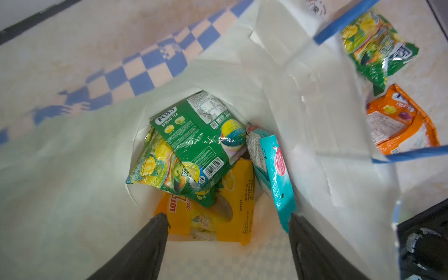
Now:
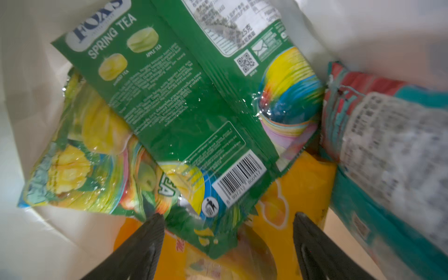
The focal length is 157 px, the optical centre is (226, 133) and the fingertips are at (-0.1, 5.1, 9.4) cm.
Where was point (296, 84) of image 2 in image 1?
[233, 131]
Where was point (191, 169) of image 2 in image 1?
[194, 164]
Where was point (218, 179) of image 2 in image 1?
[205, 168]
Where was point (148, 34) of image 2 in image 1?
[181, 118]
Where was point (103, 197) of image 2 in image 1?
[158, 179]
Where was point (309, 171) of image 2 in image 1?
[242, 164]
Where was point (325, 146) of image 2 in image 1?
[249, 154]
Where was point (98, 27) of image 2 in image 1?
[165, 117]
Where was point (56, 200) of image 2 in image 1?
[141, 178]
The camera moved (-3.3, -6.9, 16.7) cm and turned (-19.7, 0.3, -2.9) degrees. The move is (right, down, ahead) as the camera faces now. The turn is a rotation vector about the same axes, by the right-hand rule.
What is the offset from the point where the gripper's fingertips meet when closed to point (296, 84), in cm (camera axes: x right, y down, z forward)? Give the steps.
Same point in image 1: (233, 131)
Lens distortion: small
Without the rotation = (233, 131) rotated by (19.7, -0.3, 2.9) degrees = (234, 75)
Disparity in x = 234 − 296 = -62 px
Pixels from centre = 234 − 226 = 8 px
Depth = (focal length × move right − pixels from centre × move ahead) / disparity = (157 × (-3.3) − 8 × 16.7) / (-62) = (-518.1 − 133.6) / (-62) = -651.7 / (-62) = 10.5 cm
Right of the camera ≈ 4.7 cm
Down from the camera ≈ -3.0 cm
Offset = (right, down, depth) − fingertips = (4.7, -3.0, 10.5) − (-0.1, 5.1, 9.4) = (4.8, -8.1, 1.1) cm
Is that point where the fingertips would close? no
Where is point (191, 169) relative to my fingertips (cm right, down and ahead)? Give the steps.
Same point in image 1: (194, 164)
Lens distortion: small
Without the rotation = (194, 164) rotated by (19.7, -0.3, 2.9) degrees = (193, 108)
Disparity in y = 108 − 169 = -61 px
Pixels from centre = 108 − 133 = -25 px
Depth = (focal length × move down − pixels from centre × move ahead) / disparity = (157 × (-6.9) − (-25) × 16.7) / (-61) = (-1083.3 − (-417.5)) / (-61) = -665.8 / (-61) = 10.9 cm
Right of the camera ≈ -2.4 cm
Down from the camera ≈ 2.3 cm
Offset = (right, down, depth) − fingertips = (-2.4, 2.3, 10.9) − (-0.1, 5.1, 9.4) = (-2.3, -2.8, 1.5) cm
Is that point where the fingertips would close? no
